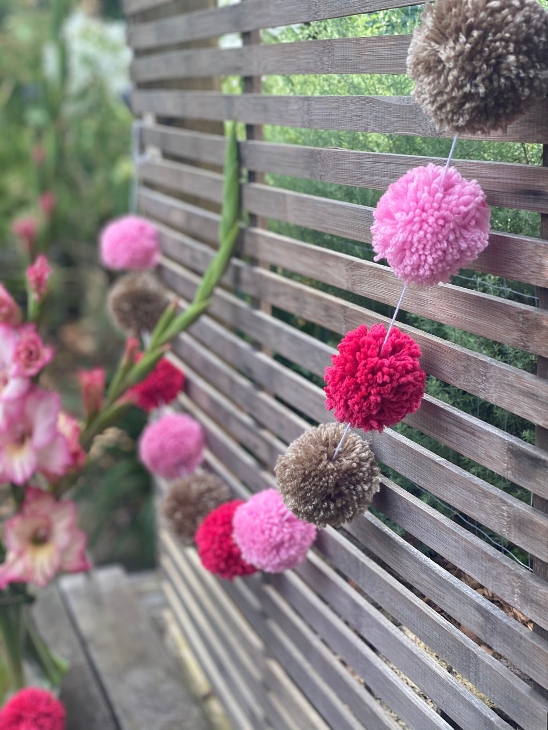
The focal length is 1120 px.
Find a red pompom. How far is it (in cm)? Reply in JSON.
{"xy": [375, 378], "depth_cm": 71.6}
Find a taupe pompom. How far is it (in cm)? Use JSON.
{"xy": [327, 476], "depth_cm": 76.1}
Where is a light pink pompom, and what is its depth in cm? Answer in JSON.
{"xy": [429, 224], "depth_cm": 67.7}
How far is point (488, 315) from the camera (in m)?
0.694
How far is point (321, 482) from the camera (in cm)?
75.9
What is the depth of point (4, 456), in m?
0.976
